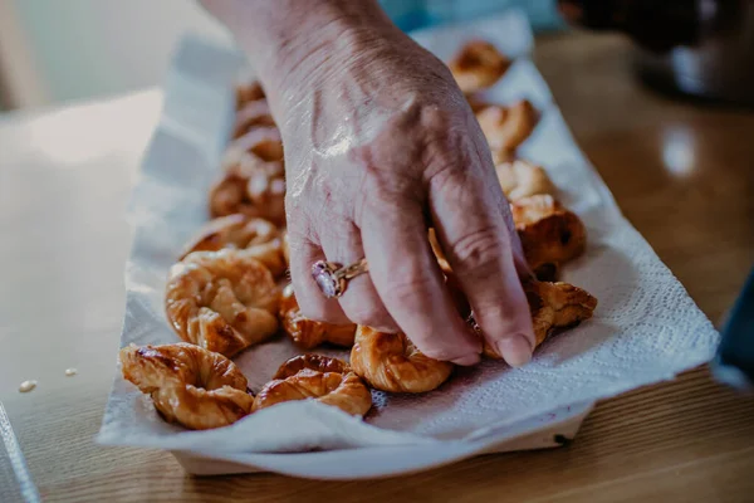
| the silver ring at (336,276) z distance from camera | 21 inches. |
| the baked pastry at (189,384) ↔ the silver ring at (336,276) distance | 3 inches. |
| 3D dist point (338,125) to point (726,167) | 10 inches. |
